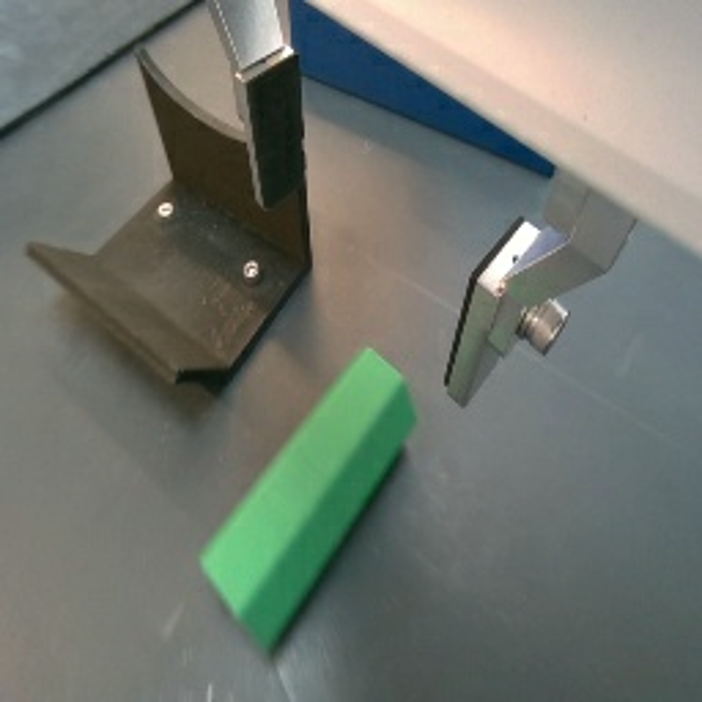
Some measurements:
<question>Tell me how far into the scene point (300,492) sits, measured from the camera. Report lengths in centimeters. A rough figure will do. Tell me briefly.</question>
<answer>17 cm, roughly.</answer>
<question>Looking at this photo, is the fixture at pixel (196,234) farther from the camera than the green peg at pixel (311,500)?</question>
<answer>Yes</answer>
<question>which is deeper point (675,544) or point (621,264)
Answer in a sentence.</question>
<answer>Point (621,264) sits farther back.</answer>
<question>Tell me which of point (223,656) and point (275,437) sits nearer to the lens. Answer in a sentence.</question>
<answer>Point (223,656) is in front.</answer>
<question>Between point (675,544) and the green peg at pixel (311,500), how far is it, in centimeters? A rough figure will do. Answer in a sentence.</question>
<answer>It comes to 17 cm.</answer>
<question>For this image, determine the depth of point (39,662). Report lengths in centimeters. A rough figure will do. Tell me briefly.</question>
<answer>Looks like 18 cm.</answer>
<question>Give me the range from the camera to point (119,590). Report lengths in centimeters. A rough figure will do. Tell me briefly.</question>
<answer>Depth: 19 cm.</answer>
